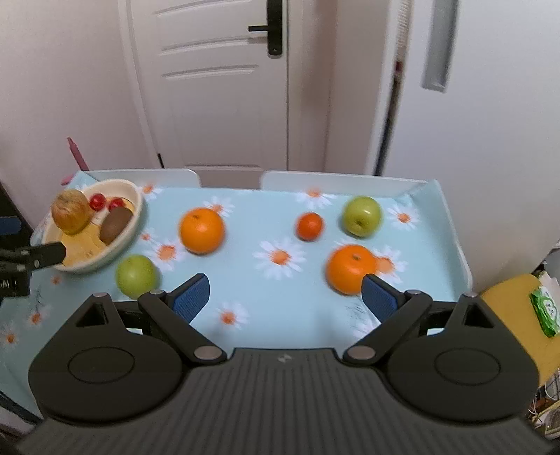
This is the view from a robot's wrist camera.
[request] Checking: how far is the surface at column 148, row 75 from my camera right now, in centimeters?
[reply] 107.1 cm
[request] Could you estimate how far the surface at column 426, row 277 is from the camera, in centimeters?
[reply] 29.8 cm
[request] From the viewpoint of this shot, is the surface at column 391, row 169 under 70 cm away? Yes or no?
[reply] Yes
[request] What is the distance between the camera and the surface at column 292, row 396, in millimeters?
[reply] 43 mm
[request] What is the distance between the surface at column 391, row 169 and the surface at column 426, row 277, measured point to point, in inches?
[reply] 9.1 in
